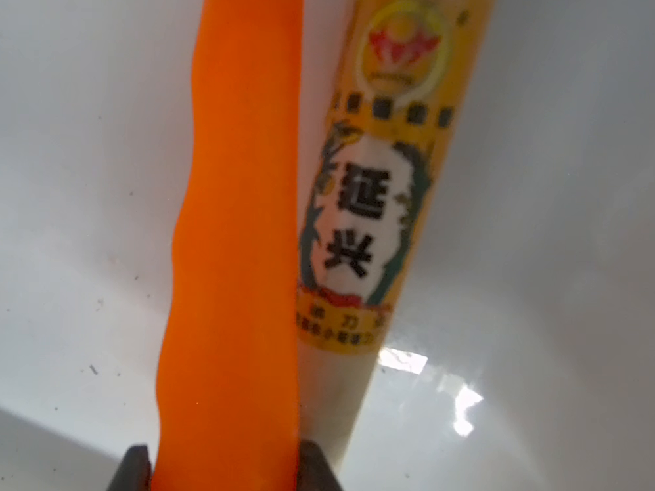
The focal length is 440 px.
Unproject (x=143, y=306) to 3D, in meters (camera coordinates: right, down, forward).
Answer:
(-0.050, 0.016, 0.115)

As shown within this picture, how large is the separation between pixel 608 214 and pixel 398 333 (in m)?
0.05

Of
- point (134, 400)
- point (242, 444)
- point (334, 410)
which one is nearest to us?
point (242, 444)

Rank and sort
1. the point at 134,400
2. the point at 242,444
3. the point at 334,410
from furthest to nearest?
the point at 134,400 → the point at 334,410 → the point at 242,444

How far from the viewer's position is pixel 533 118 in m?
0.10

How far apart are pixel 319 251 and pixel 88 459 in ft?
0.35

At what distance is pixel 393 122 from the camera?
3.21 inches

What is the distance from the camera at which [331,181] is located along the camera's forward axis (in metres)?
0.09

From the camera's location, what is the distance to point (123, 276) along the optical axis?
0.11 m

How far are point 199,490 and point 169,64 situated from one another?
0.08m

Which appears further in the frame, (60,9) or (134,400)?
(134,400)

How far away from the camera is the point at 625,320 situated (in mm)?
116

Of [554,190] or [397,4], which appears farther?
[554,190]

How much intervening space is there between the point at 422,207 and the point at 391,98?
0.02 m

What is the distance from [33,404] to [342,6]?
0.463ft

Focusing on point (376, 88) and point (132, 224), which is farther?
point (132, 224)

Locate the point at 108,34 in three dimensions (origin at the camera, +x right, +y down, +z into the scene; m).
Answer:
(-0.048, -0.044, 0.088)

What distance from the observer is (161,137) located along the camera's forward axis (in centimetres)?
9.7

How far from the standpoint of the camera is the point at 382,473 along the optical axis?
13.5 cm

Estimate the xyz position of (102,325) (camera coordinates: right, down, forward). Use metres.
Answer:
(-0.064, 0.022, 0.117)

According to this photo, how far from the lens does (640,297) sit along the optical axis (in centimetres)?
11.4

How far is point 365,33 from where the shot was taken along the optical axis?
0.08m
